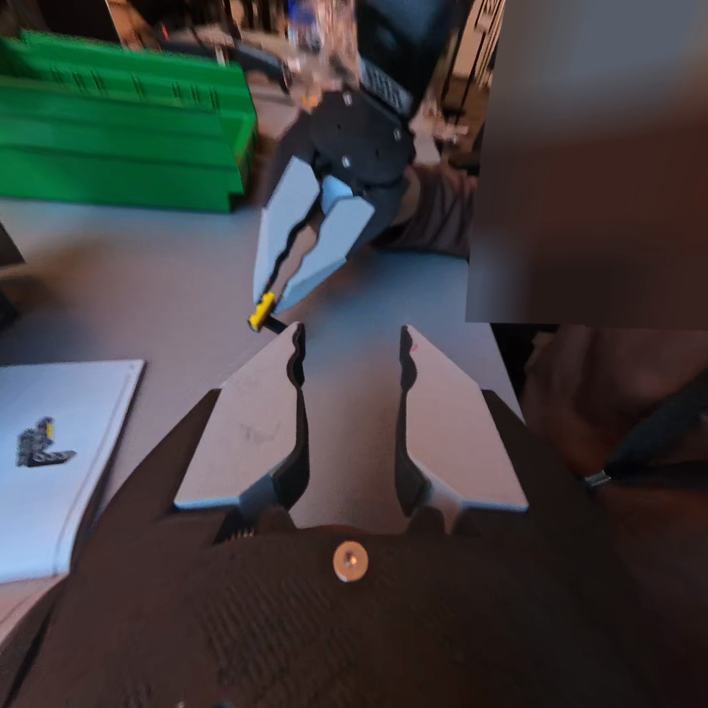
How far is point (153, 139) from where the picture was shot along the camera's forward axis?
0.28m

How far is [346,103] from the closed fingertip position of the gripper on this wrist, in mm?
159

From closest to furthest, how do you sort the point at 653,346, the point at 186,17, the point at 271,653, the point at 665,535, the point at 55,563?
the point at 271,653, the point at 55,563, the point at 665,535, the point at 653,346, the point at 186,17

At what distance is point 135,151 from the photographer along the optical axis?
0.925 feet

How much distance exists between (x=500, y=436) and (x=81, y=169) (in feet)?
1.39

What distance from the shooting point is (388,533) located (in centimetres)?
15.8

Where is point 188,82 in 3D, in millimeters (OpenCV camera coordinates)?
(-218, -358, 391)

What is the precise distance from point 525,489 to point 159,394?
20.6cm

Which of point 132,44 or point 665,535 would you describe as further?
point 132,44

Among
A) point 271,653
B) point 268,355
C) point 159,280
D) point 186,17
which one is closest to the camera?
point 271,653

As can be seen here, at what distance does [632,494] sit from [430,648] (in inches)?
8.91

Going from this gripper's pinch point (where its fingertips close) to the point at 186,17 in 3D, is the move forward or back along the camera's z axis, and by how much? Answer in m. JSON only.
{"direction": "forward", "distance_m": 2.707}

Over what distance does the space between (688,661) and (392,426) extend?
186 mm

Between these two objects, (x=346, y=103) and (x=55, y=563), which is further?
(x=346, y=103)

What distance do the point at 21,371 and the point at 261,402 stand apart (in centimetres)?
20.7

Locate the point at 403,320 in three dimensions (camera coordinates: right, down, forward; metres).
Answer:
(0.045, -0.030, 0.267)

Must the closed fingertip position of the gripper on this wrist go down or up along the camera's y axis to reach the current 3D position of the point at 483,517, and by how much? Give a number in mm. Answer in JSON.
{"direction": "down", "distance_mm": 48}

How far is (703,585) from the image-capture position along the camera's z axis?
150 mm

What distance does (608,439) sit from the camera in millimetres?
220

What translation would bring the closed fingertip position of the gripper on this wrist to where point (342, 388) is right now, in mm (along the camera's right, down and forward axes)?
(-8, 40, 60)

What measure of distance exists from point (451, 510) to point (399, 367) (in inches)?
6.66

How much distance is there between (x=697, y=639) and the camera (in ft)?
0.49

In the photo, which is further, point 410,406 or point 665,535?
point 665,535

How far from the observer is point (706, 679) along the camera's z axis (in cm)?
14.4

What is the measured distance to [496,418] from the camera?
0.08m

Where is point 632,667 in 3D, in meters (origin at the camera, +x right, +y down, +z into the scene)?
(0.040, 0.045, 0.042)

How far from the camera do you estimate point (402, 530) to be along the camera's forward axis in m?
0.16
